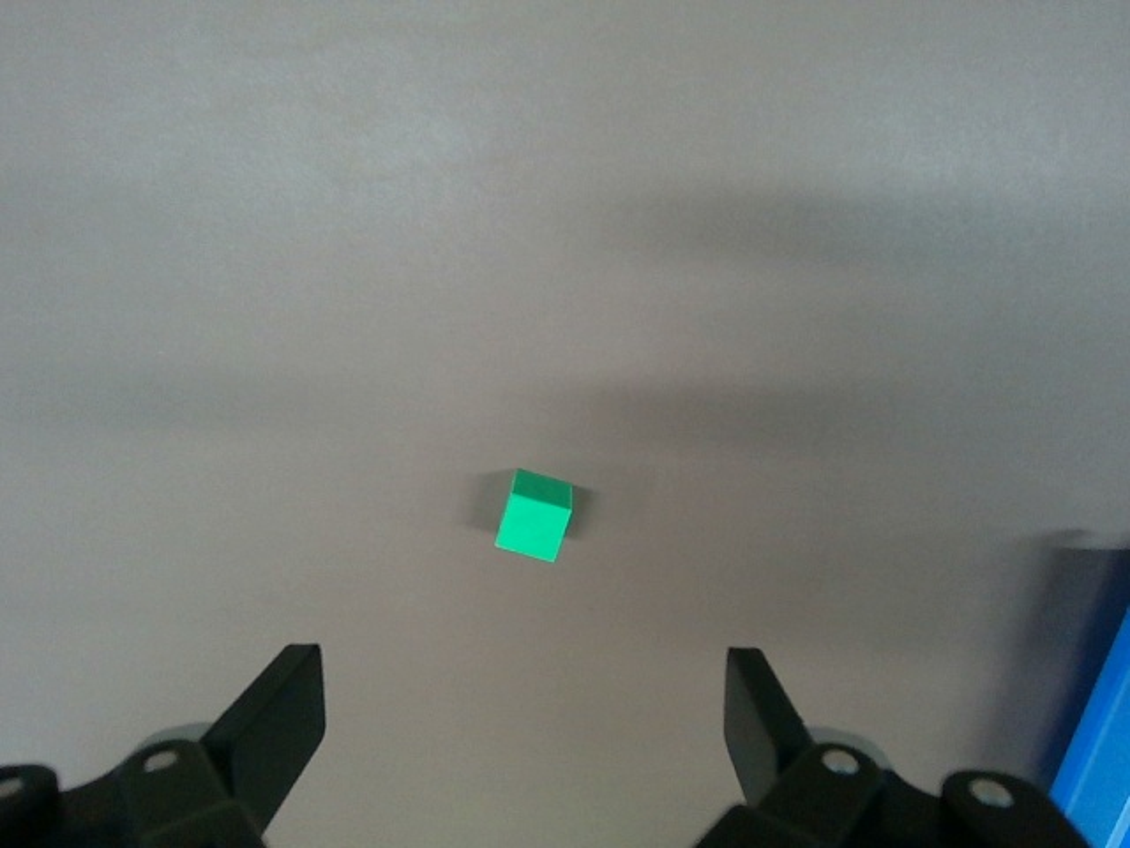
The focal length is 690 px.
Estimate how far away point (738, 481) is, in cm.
40.3
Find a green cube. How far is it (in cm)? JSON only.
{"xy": [539, 507], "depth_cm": 37.7}
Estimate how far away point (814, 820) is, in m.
0.089
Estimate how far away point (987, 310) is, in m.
0.364
